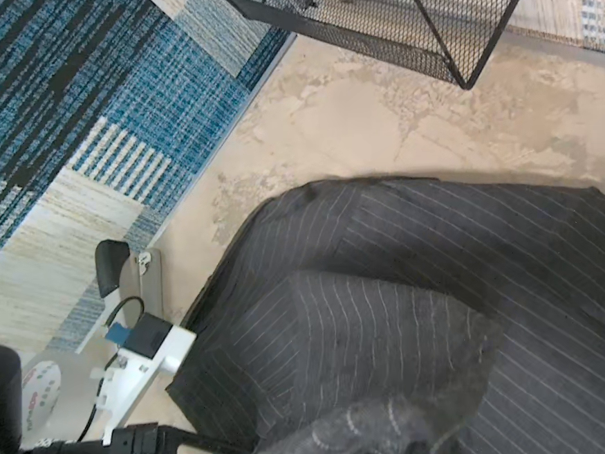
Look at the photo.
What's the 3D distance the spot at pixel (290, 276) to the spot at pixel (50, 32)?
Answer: About 14.5 in, straight-line.
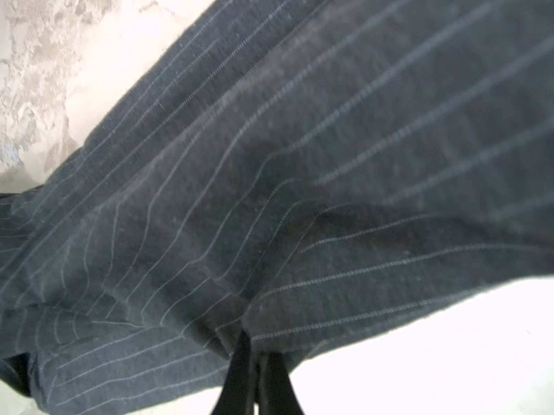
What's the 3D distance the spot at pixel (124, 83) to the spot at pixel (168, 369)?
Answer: About 7.4 in, straight-line.
